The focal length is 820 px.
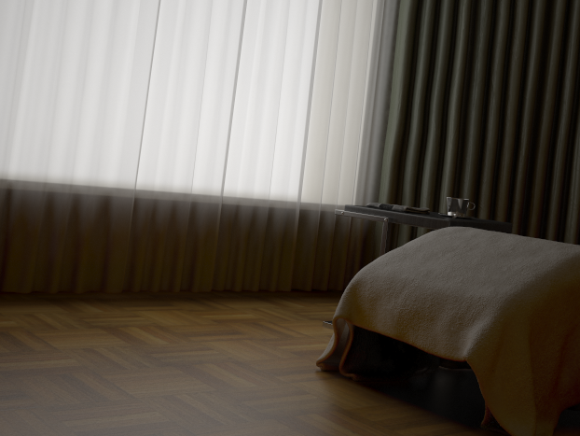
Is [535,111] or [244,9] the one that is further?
[535,111]

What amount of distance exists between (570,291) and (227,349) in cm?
117

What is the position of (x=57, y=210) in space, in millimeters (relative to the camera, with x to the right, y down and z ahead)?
(-942, -31, 3336)

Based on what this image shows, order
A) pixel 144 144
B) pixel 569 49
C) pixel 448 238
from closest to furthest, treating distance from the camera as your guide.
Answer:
pixel 448 238 < pixel 144 144 < pixel 569 49

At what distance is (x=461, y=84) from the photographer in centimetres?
425

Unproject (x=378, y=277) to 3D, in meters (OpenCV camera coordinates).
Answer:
(0.27, 0.18, 2.60)

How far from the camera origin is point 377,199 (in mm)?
4454

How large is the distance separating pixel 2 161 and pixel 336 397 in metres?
1.59

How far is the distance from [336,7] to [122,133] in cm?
134

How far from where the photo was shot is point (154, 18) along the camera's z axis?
3474mm

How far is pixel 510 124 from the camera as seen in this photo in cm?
427

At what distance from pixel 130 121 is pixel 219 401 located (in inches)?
61.3

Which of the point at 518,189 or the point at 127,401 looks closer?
the point at 127,401

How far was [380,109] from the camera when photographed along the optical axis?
14.4 ft

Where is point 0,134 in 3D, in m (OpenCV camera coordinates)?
(-1.11, -0.32, 3.13)

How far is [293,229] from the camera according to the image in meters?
4.09

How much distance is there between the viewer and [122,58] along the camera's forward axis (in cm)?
345

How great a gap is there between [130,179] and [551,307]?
1873 millimetres

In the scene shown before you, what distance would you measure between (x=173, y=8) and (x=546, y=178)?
218 cm

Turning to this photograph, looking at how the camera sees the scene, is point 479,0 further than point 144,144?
Yes

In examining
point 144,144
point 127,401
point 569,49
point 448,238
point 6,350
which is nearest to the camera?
point 127,401

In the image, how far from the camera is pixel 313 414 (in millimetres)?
2271

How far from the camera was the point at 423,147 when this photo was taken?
4384mm
